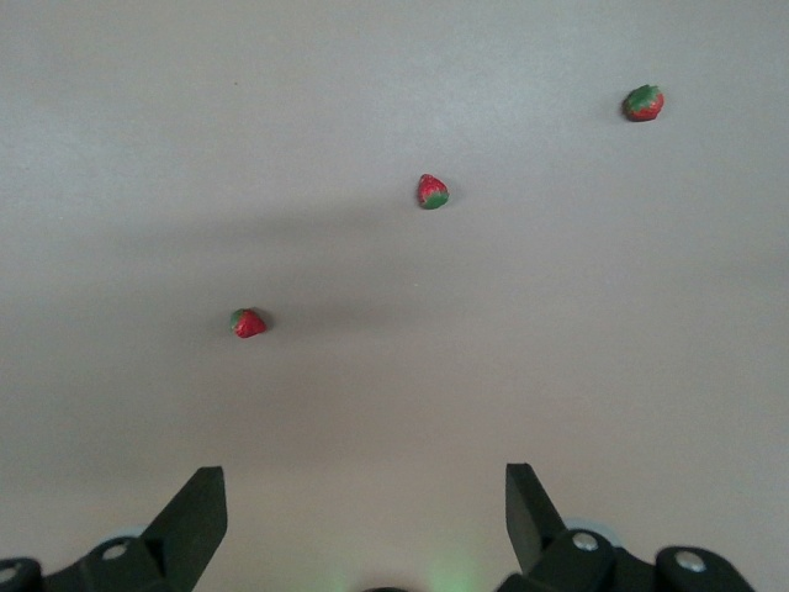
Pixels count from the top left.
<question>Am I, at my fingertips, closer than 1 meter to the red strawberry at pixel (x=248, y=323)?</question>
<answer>yep</answer>
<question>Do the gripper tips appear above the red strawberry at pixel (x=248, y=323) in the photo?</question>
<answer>nope</answer>
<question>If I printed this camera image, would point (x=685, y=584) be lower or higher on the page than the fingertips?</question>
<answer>lower</answer>
